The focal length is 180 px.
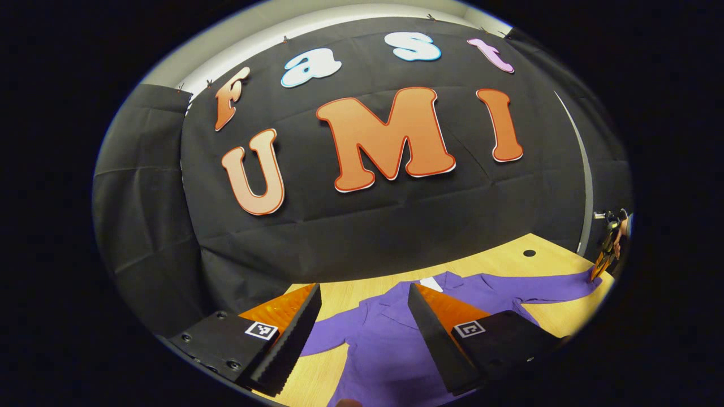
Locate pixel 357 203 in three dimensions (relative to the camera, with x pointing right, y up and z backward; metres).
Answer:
(-0.011, 0.019, -0.589)

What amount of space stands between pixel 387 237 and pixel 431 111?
1.666 feet

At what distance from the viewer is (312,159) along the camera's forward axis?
1.816 ft

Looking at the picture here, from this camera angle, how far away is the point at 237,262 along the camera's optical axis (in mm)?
734

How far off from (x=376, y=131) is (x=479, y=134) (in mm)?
351

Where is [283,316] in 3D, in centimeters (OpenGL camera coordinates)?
(-4.8, -7.7, -8.6)

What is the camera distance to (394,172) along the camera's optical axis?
0.529 metres

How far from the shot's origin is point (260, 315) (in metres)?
0.083

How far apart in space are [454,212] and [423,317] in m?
0.541

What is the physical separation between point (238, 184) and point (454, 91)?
909 millimetres

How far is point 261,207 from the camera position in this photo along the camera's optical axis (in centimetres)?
63.4

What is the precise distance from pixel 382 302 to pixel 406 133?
1.995 ft

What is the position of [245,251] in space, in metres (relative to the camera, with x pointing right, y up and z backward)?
(-0.549, -0.235, -0.712)

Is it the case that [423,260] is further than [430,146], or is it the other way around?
[423,260]

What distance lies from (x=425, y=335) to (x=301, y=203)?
0.592m

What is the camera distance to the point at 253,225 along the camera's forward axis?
670mm

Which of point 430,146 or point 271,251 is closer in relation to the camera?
point 430,146

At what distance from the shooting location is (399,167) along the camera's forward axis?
524 millimetres

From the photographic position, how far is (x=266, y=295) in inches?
30.19

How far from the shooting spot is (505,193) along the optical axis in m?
0.517

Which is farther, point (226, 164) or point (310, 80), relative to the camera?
point (226, 164)
